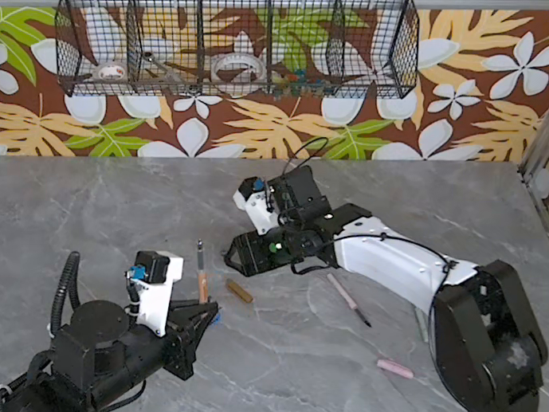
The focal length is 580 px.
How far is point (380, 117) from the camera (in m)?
1.173
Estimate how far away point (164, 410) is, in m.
0.909
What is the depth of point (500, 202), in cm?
117.5
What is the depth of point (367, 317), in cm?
100.2
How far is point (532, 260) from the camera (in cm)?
108.5
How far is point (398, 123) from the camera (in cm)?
118.7
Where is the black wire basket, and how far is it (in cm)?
(221, 30), 98.8 cm
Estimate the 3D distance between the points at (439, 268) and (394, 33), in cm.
52.6
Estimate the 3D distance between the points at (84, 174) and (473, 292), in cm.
84.5
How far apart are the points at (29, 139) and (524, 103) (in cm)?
99.4
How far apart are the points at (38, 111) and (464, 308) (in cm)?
90.3
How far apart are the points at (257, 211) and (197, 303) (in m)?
0.243
